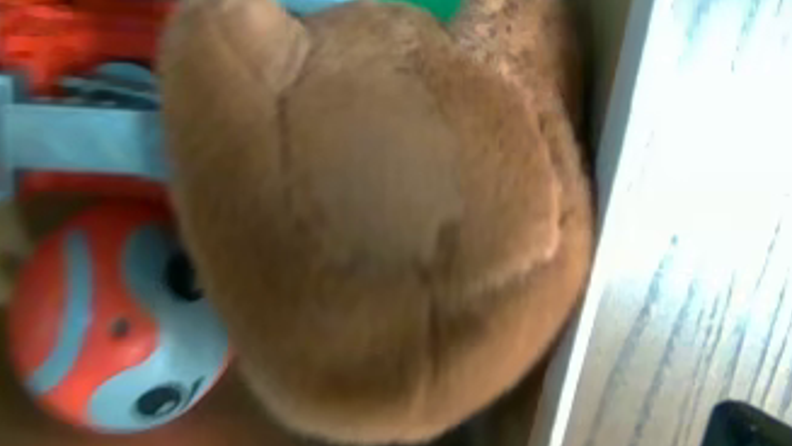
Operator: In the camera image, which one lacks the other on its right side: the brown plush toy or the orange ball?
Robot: the brown plush toy
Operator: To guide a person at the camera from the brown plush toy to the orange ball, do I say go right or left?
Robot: left
